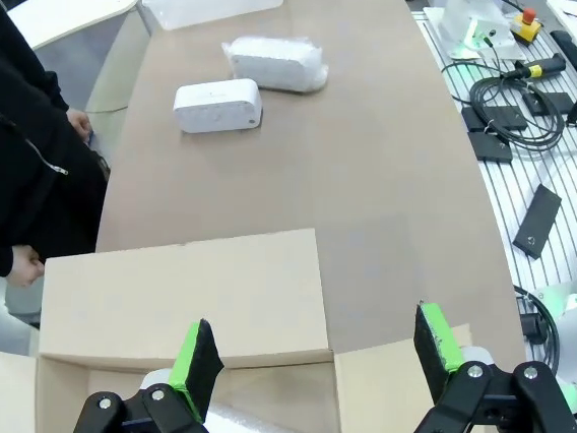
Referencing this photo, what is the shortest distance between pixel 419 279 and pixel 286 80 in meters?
0.377

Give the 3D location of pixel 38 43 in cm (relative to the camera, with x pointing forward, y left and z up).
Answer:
(97.6, 88.6, 60.8)

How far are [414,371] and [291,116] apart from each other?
17.26 inches

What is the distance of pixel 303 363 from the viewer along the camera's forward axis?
1.293ft

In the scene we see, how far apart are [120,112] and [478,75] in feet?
6.555

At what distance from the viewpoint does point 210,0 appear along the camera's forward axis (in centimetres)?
68.6

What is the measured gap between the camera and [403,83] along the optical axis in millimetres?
591

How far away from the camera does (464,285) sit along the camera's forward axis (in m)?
0.430

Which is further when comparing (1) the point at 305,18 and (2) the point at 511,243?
(1) the point at 305,18

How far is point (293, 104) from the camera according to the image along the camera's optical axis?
598mm

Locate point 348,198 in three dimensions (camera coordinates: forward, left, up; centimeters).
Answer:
(50.7, -8.4, 2.5)

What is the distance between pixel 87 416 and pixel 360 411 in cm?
26.6

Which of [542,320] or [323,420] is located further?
[542,320]

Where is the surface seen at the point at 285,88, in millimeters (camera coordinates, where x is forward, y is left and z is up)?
(603, 5, 218)

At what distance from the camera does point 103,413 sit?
8.3cm

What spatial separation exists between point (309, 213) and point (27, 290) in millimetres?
1173

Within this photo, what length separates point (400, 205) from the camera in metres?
0.492

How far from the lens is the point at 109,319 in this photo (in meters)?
0.354

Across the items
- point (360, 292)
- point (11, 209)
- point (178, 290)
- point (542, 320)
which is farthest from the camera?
point (11, 209)

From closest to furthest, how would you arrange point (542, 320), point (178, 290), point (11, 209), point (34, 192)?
point (178, 290) → point (542, 320) → point (11, 209) → point (34, 192)

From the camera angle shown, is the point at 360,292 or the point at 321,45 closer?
the point at 360,292

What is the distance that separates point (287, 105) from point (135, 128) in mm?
286

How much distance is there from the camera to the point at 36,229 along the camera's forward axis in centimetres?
61.0
